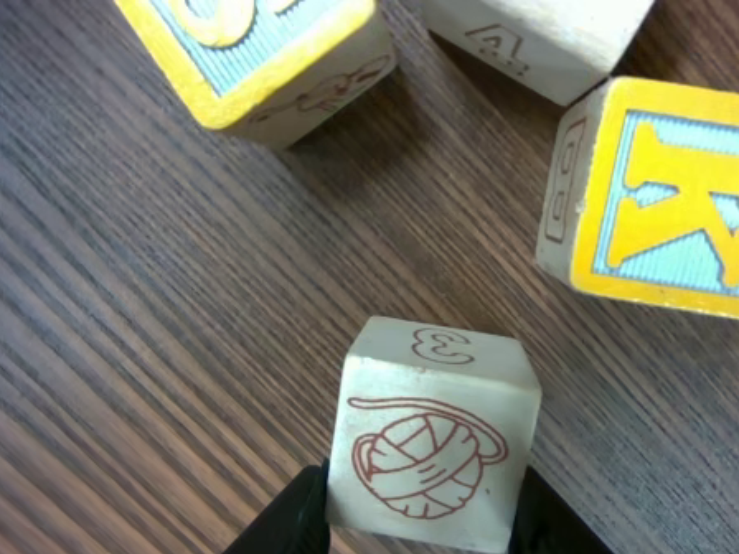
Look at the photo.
**Ignore everything else; how wide is the pale block at (437, 406)?
A) 47 millimetres
B) 30 millimetres**
B)

